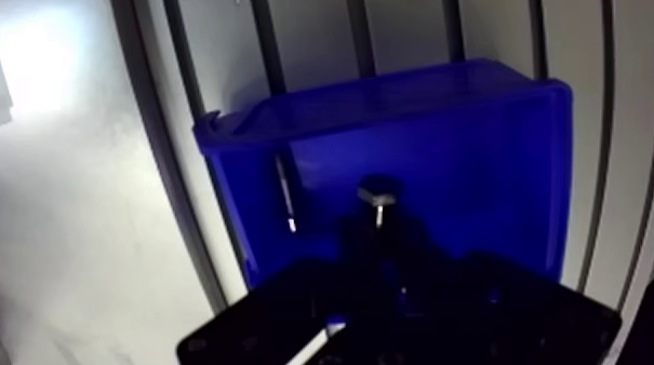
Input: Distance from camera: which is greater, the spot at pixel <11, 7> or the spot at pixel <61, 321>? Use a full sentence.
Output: In terms of distance to the camera, between the spot at pixel <11, 7> and the spot at pixel <61, 321> the larger belongs to the spot at pixel <61, 321>.
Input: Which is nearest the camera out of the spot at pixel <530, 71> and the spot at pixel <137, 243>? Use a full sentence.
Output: In the comparison between the spot at pixel <530, 71> and the spot at pixel <137, 243>, the closer to the camera is the spot at pixel <530, 71>.
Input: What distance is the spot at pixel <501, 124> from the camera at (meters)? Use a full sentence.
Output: The camera sees the spot at pixel <501, 124> at a depth of 0.221 metres.
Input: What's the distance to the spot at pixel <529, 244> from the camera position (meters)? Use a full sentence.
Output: The distance from the camera to the spot at pixel <529, 244> is 0.202 metres.
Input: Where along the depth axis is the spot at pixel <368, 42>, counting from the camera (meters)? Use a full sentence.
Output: Seen from the camera, the spot at pixel <368, 42> lies at a depth of 0.213 metres.
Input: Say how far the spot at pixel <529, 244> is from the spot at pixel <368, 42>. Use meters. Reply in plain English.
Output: Straight-line distance, the spot at pixel <529, 244> to the spot at pixel <368, 42>: 0.139 metres.
